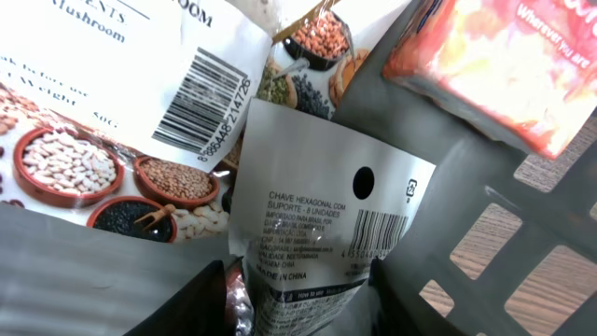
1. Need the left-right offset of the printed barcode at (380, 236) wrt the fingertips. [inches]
Right 1.1 in.
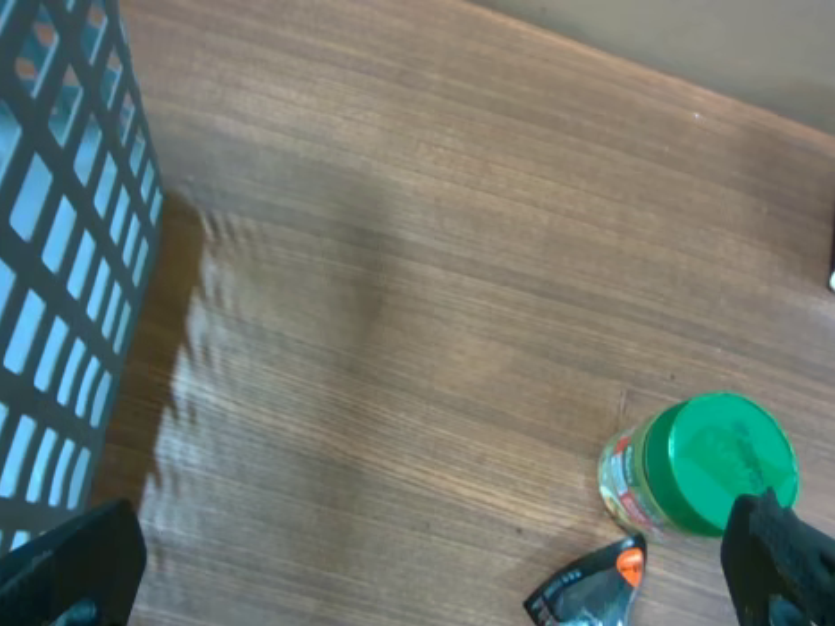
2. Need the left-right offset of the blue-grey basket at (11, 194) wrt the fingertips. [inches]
Left 4.9 in.
